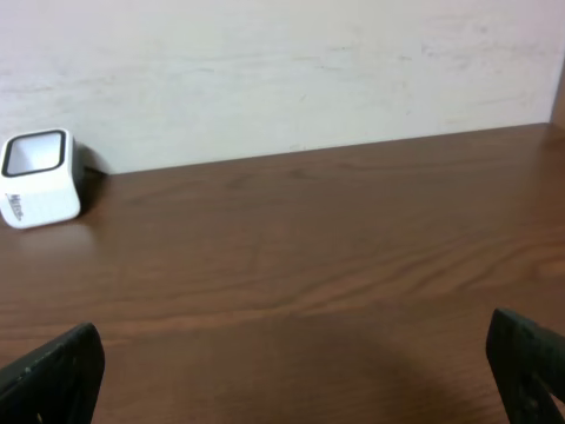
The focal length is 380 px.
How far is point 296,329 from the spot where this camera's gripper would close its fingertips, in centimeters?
21.5

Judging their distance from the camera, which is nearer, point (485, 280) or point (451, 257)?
point (485, 280)

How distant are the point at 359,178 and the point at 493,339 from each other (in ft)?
1.391

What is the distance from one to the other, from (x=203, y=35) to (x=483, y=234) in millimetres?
421

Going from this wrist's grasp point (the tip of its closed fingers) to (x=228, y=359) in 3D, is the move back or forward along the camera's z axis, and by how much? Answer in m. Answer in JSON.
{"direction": "forward", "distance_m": 0.188}

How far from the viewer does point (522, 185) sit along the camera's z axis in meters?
0.457

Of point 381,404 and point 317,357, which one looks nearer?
point 381,404

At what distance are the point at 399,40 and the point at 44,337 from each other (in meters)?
0.547

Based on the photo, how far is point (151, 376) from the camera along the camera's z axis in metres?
0.276

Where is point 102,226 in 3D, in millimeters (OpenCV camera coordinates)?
(-215, 18, 460)

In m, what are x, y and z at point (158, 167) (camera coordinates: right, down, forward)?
(-0.193, -0.069, 0.596)

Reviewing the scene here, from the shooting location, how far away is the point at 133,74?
524mm

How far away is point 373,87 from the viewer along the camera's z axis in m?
0.564

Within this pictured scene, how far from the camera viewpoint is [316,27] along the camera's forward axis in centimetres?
51.5

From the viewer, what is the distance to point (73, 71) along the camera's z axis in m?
0.515

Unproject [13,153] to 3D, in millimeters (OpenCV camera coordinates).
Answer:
(-340, -74, 481)

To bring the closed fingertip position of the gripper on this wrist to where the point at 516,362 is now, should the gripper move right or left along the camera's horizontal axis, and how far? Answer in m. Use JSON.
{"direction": "right", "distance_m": 0.051}

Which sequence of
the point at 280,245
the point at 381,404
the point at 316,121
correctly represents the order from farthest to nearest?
the point at 316,121 → the point at 280,245 → the point at 381,404

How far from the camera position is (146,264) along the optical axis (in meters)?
0.389

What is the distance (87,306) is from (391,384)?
0.874ft

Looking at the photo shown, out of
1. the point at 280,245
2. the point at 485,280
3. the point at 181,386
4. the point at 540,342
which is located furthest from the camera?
the point at 280,245

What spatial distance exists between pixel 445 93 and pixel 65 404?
0.619 metres

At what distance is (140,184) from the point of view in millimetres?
549

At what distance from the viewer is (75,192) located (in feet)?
1.535

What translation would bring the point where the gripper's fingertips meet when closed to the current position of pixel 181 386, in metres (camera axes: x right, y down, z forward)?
(-0.071, 0.088, 0.173)

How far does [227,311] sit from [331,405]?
118 mm

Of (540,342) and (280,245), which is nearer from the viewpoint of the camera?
(540,342)
